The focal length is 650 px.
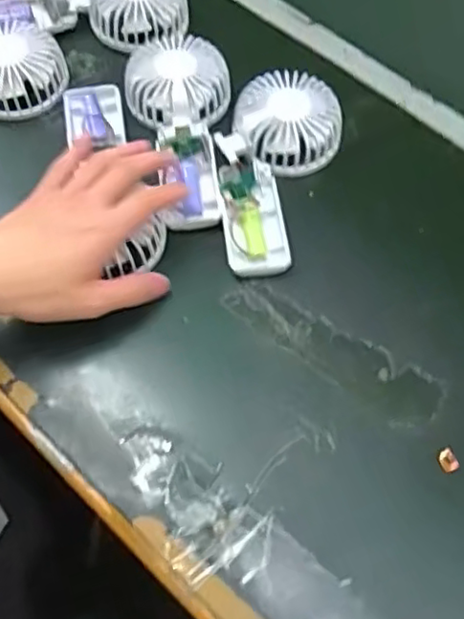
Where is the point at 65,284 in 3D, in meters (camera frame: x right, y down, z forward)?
(-0.106, -0.016, 0.418)

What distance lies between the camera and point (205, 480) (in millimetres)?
415

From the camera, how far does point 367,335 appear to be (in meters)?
0.464

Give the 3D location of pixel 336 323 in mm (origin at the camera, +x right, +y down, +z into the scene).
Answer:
(76, 10, 468)

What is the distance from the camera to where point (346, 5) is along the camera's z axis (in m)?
0.937

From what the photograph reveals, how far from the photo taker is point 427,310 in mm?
478

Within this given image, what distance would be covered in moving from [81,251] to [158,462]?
14.5 cm

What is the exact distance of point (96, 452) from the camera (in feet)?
1.397

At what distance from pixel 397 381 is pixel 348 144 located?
0.211 meters

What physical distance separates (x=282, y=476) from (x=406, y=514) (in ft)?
0.264

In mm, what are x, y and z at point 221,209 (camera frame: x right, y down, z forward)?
(-8, -77, 500)

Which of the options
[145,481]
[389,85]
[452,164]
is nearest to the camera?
[145,481]

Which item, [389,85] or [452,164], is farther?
[389,85]

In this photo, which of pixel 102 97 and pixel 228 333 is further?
pixel 102 97

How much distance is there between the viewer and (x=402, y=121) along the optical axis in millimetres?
556

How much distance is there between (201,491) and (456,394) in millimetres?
186

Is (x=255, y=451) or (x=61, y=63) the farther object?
(x=61, y=63)

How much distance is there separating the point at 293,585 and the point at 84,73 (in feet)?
1.480

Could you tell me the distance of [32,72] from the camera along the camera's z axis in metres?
0.542

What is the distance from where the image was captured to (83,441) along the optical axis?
0.429 metres

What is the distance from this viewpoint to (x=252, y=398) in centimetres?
44.1

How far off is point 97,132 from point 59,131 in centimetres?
5.1

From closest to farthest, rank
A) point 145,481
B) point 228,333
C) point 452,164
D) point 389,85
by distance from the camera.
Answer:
1. point 145,481
2. point 228,333
3. point 452,164
4. point 389,85
